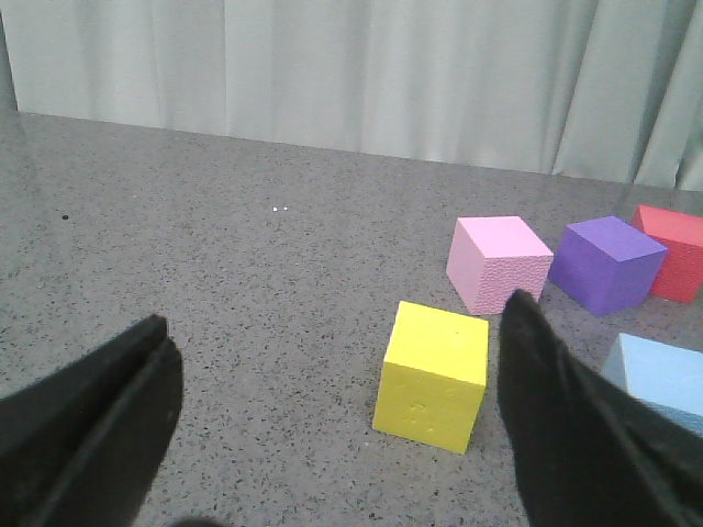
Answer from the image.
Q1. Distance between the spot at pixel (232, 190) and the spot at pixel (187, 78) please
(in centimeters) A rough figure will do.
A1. About 20 cm

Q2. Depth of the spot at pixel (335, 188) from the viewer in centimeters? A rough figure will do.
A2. About 63 cm

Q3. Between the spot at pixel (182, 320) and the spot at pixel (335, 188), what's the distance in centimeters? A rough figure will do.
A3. About 27 cm

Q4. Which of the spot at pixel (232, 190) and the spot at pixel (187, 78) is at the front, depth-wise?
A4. The spot at pixel (232, 190)

